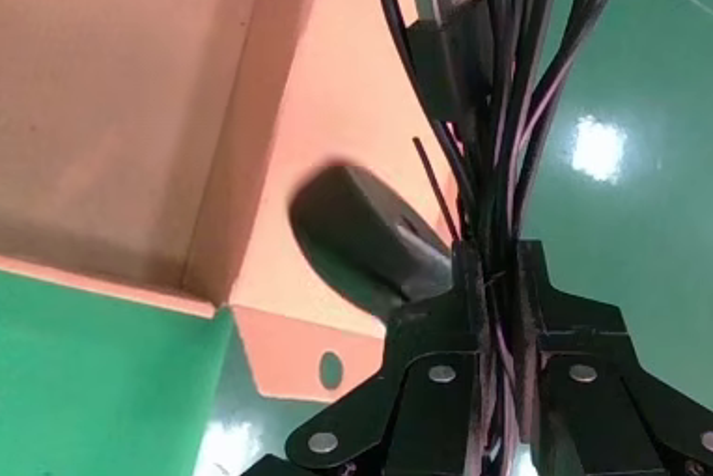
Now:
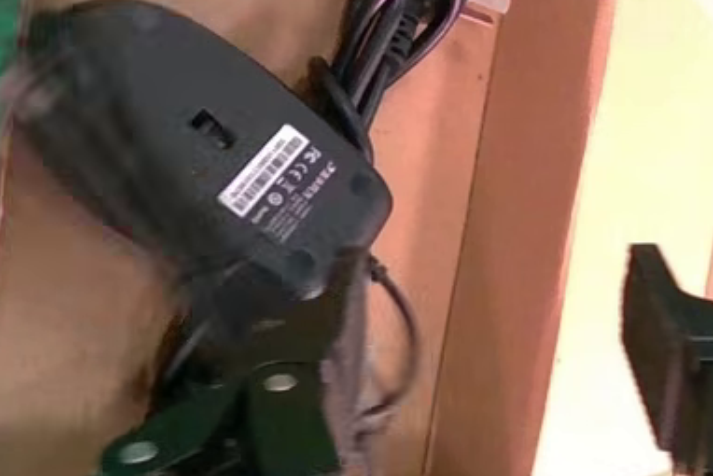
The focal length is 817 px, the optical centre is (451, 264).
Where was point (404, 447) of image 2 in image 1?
[164, 259]
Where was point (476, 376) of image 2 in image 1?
[215, 212]
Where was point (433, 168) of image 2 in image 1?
[201, 75]
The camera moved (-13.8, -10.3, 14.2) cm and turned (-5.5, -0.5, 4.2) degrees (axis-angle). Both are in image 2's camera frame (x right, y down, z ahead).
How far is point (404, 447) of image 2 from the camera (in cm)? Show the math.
In image 1: (164, 259)
Lens distortion: small
Corrected for the turn = (164, 259) rotated by (5.5, 0.5, -4.2) degrees = (168, 201)
Parallax in y = 201 − 447 = -246 px
Pixels from centre = 201 − 264 = -63 px
Depth = (focal length × move down − pixels from centre × move ahead) / parallax = (817 × (-10.3) − (-63) × 14.2) / (-246) = (-8415.1 − (-894.6)) / (-246) = -7520.5 / (-246) = 30.6 cm
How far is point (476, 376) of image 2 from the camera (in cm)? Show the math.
In image 1: (215, 212)
Lens distortion: small
Corrected for the turn = (215, 212) rotated by (5.5, 0.5, -4.2) degrees = (214, 150)
Parallax in x = 214 − 476 = -262 px
Pixels from centre = 214 − 451 = -237 px
Depth = (focal length × move right − pixels from centre × move ahead) / parallax = (817 × (-13.8) − (-237) × 14.2) / (-262) = (-11274.6 − (-3365.4)) / (-262) = -7909.2 / (-262) = 30.2 cm
